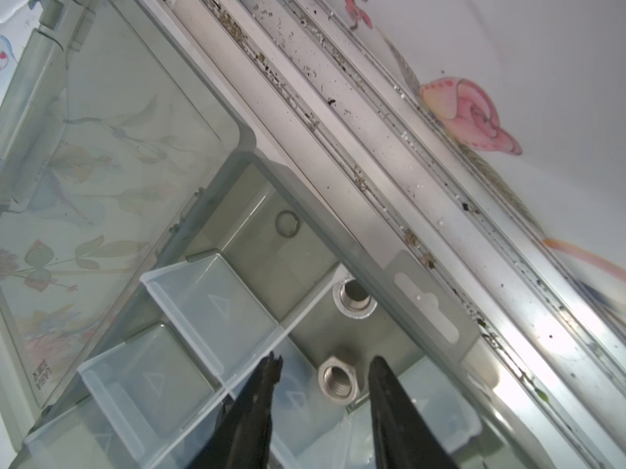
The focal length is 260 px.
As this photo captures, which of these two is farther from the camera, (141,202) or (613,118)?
(141,202)

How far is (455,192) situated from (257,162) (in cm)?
14.1

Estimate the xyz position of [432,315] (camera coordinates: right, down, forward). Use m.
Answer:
(0.047, 0.029, 0.102)

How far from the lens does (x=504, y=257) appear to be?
17.3cm

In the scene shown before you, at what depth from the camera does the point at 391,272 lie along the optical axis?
4.10 inches

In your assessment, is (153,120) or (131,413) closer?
(131,413)

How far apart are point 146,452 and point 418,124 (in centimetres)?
24.1

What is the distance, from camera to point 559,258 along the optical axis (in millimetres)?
160

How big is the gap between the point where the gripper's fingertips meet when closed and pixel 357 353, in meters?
0.07

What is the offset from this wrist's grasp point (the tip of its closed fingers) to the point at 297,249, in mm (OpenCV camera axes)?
(-11, -38, 64)

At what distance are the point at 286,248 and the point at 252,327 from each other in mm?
46

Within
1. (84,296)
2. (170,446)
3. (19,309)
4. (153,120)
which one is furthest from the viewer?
(19,309)

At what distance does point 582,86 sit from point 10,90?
1.142 feet

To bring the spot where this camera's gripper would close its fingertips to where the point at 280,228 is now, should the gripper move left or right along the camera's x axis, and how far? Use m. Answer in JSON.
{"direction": "left", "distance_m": 0.021}

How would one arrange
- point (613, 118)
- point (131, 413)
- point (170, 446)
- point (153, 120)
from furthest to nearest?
1. point (153, 120)
2. point (131, 413)
3. point (170, 446)
4. point (613, 118)

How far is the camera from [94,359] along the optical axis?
0.15 m

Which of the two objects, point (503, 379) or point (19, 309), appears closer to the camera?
point (503, 379)

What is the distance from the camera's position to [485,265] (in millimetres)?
174

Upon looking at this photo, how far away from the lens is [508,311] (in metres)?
0.17

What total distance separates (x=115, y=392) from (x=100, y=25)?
0.731 feet

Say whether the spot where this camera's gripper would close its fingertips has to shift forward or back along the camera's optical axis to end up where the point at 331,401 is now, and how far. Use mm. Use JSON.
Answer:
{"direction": "forward", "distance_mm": 60}

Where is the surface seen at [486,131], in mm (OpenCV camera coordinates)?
(81, -45, 117)

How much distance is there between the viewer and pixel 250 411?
71 millimetres

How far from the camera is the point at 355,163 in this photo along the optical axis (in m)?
0.17

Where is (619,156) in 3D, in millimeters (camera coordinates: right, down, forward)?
(80, -19, 65)

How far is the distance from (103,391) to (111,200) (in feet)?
0.39

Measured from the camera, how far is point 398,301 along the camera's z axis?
0.334 feet
